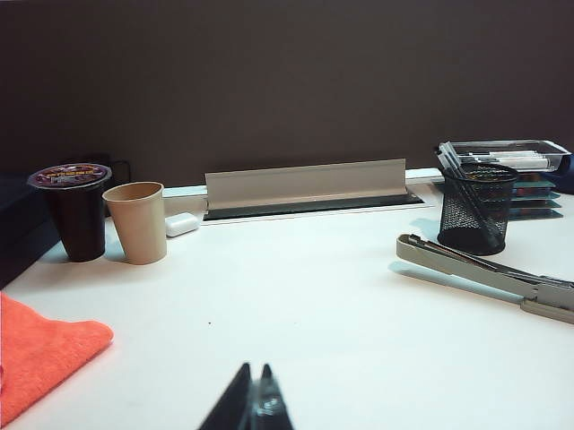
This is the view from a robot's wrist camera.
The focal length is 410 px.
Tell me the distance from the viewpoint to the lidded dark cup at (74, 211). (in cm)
50.4 cm
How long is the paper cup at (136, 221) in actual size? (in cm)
10.8 cm
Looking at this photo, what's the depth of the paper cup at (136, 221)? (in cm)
50.1 cm
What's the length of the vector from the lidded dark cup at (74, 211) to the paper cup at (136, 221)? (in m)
0.078 m
